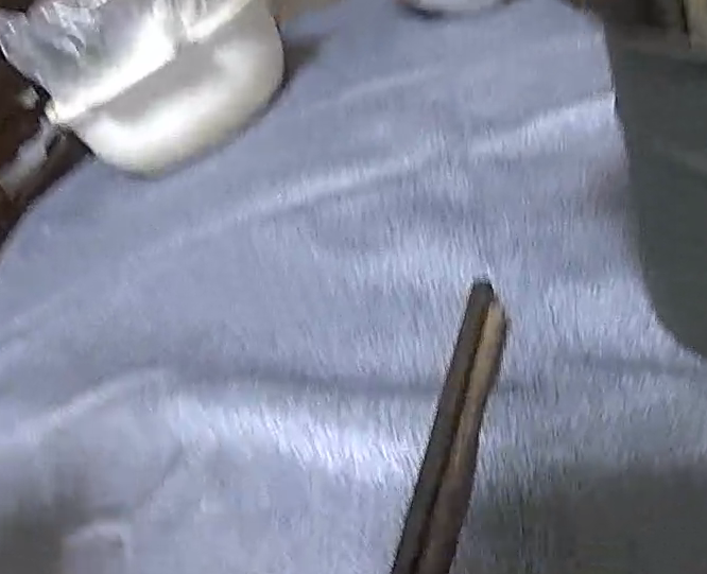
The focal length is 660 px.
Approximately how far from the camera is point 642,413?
166mm

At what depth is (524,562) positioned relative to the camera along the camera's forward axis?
5.91 inches

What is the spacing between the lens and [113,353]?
307 millimetres

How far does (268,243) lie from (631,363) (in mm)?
187

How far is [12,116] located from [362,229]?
47.8cm

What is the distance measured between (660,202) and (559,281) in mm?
71

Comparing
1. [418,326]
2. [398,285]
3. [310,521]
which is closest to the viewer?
[310,521]

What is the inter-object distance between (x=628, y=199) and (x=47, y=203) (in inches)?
19.49

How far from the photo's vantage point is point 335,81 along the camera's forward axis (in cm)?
44.2

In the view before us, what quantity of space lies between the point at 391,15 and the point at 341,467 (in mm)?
432

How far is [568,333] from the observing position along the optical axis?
0.651 feet

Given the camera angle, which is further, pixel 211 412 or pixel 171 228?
pixel 171 228

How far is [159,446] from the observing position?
242 millimetres

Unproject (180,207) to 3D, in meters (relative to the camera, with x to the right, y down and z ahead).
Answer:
(-0.106, -0.053, 0.396)

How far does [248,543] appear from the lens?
7.53 inches

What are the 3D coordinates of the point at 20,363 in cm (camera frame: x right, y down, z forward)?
(-19.8, 3.5, 35.3)

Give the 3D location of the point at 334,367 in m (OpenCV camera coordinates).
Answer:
(-0.007, 0.029, 0.231)

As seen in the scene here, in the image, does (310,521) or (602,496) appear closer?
(602,496)

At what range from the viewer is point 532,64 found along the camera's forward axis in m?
0.35

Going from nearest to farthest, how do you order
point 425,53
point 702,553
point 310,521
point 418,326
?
1. point 702,553
2. point 310,521
3. point 418,326
4. point 425,53

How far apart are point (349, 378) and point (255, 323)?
6.4 centimetres

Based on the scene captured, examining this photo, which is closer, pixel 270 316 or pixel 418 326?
pixel 418 326

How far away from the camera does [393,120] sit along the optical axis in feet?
1.18
